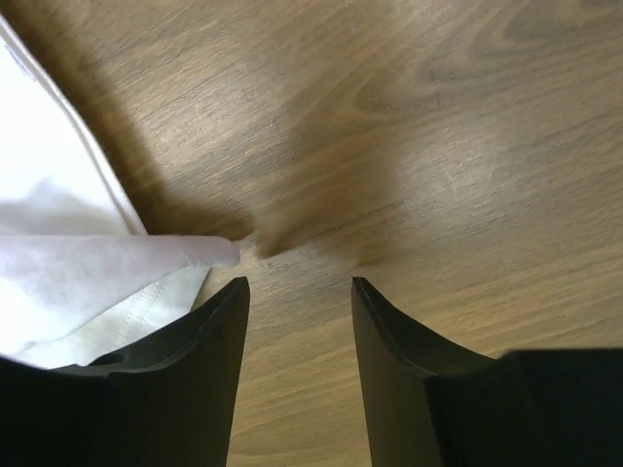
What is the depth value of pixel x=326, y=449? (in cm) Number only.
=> 22
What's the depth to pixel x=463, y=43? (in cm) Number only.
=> 12
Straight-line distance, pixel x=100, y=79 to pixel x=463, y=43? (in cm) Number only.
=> 13
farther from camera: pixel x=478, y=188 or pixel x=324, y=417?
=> pixel x=324, y=417
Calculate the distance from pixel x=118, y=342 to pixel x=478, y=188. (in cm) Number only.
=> 16
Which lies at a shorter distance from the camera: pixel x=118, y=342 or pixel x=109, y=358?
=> pixel x=109, y=358
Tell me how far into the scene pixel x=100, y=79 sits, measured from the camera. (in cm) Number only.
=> 14
